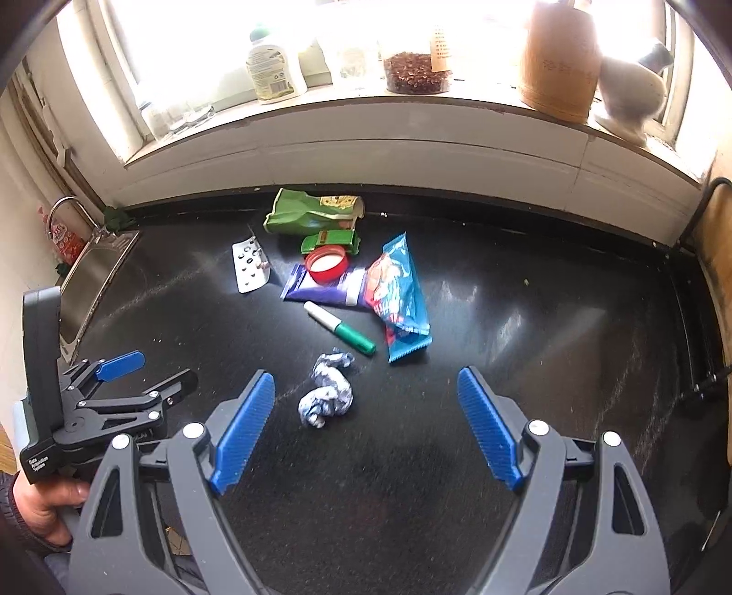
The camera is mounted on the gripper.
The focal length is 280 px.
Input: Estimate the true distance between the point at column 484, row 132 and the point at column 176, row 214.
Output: approx. 0.663 m
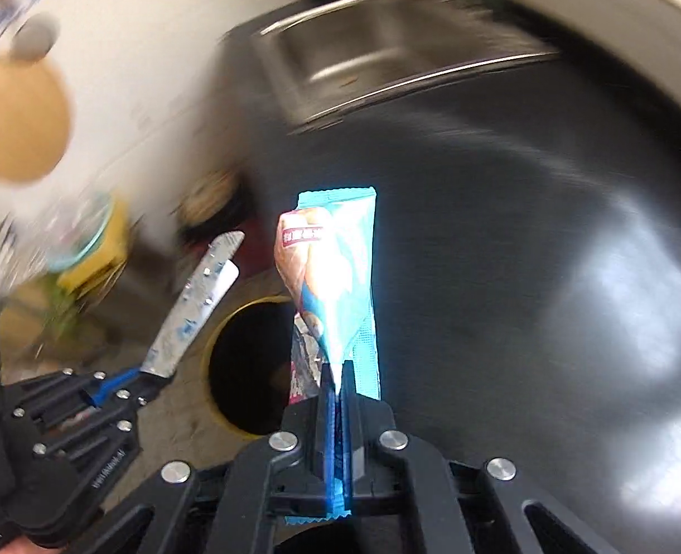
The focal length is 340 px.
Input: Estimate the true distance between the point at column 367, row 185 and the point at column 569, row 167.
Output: approx. 0.206 m
